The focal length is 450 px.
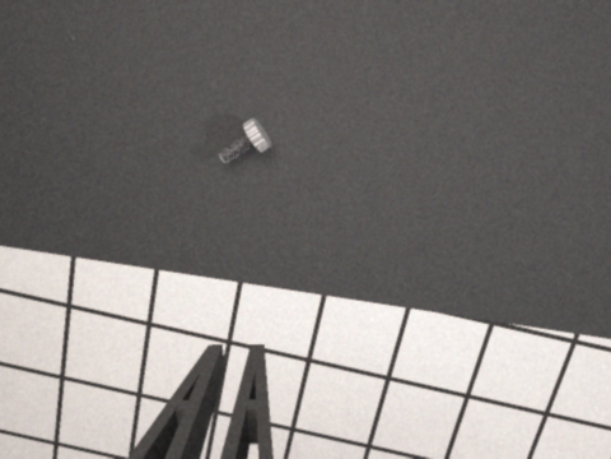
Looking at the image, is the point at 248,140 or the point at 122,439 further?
the point at 122,439

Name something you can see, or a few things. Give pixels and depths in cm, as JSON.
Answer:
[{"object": "bolt", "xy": [247, 142], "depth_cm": 25.9}]

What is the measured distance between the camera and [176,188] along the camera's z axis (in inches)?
11.12

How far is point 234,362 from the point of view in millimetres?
307

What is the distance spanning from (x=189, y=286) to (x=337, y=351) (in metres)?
0.107

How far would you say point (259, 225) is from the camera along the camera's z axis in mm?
283

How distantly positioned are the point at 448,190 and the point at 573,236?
8.2 centimetres

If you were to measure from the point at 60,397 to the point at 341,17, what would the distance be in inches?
12.37

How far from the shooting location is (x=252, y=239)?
285 mm

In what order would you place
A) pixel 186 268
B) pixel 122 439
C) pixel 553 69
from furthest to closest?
pixel 122 439, pixel 186 268, pixel 553 69

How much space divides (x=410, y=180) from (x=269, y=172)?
0.281ft

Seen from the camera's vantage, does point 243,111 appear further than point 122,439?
No

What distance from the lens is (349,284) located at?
28.6 centimetres

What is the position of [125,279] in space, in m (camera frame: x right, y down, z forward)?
(-0.118, 0.033, 0.300)

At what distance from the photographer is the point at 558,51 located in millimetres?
243

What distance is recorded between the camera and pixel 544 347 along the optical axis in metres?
0.284

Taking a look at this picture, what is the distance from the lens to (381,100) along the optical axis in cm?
25.9

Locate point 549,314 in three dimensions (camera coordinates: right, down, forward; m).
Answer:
(0.155, 0.054, 0.278)
